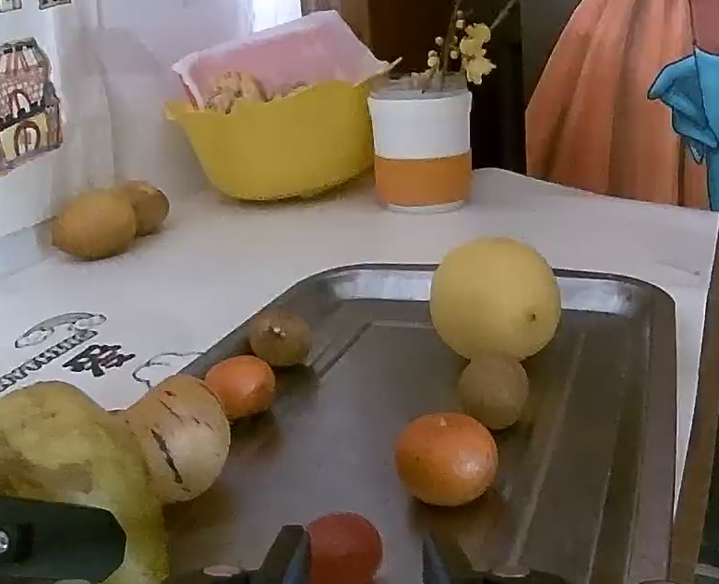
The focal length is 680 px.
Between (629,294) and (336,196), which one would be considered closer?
(629,294)

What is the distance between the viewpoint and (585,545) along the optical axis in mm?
187

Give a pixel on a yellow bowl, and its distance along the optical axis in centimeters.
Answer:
(282, 148), 55.6 centimeters

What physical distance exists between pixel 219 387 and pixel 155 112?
43.5 cm

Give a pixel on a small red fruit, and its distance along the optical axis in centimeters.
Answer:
[342,554], 16.5 centimeters

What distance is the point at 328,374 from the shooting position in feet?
1.016

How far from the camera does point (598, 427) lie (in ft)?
0.798

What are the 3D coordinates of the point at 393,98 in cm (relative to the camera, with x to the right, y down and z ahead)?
(2.6, -15.2, 52.5)

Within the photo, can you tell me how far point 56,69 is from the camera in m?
0.514

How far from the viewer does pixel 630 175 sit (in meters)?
0.799

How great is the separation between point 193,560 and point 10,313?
0.977 feet

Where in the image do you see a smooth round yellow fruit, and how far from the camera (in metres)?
[495,298], 0.276 metres

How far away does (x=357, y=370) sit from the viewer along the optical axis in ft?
1.024

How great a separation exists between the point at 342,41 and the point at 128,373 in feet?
1.304

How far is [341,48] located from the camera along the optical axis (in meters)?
0.603

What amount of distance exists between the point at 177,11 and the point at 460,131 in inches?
12.34

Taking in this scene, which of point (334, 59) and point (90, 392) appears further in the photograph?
point (334, 59)

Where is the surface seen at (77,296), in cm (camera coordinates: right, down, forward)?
(-19.1, 0.0, 44.4)

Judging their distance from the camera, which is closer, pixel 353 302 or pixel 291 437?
pixel 291 437

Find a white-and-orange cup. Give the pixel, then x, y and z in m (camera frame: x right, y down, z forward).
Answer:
(421, 158), at (0.048, -0.105, 0.532)

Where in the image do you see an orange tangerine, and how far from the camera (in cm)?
(446, 459), 20.4 cm

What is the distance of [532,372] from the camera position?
28.9 cm
